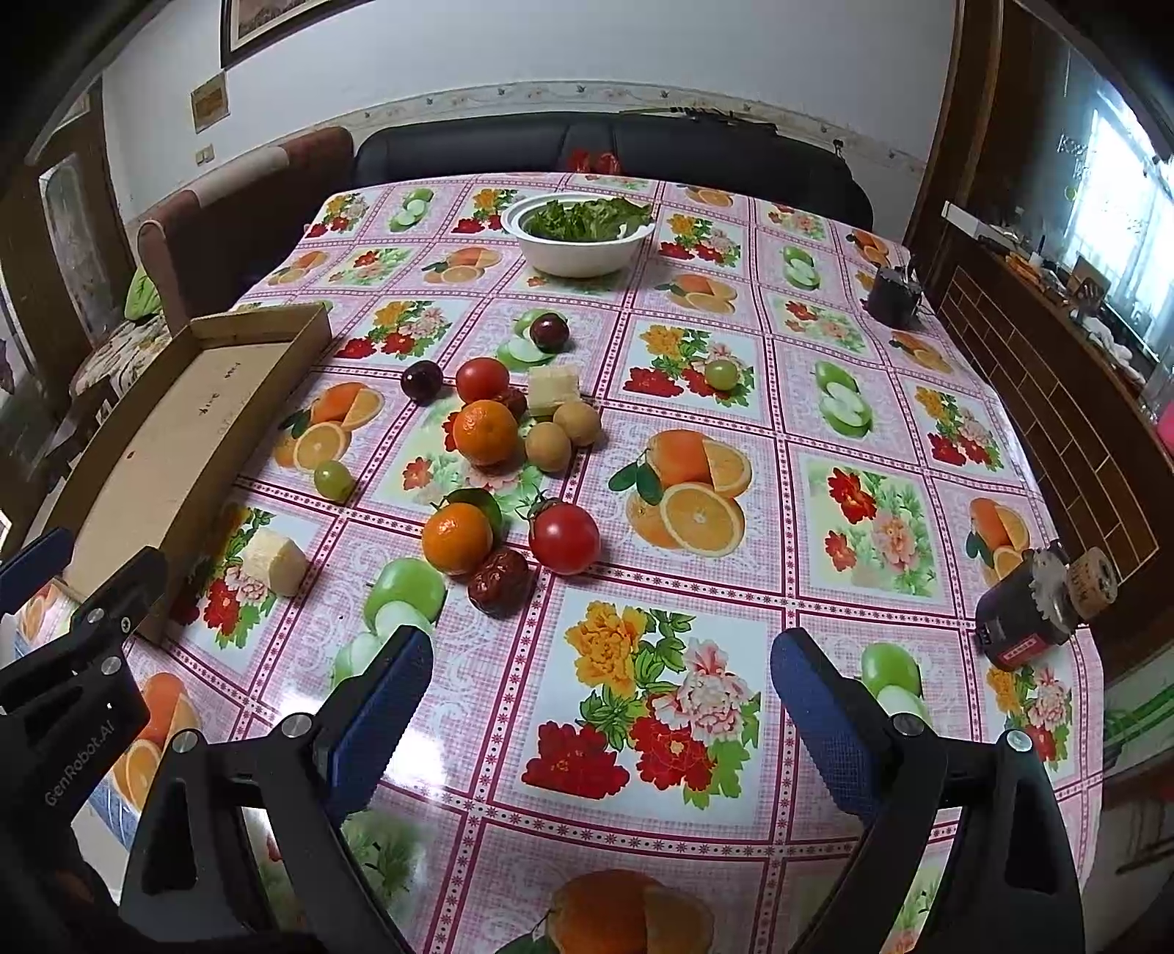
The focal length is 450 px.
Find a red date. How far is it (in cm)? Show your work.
Location: (500, 582)
Edge pixels: (482, 611), (524, 558)
Size in pixels = sqrt((524 - 482)**2 + (611 - 558)**2) = 68 px
Physical size ~ 3.1 cm
Depth = focal length * physical size / size in pixels = 450 * 3.1 / 68 = 20.5 cm
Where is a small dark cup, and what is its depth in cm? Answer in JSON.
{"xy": [892, 298], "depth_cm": 37.7}
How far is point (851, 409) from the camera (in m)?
0.304
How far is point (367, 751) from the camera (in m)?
0.069
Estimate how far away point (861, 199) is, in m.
1.088
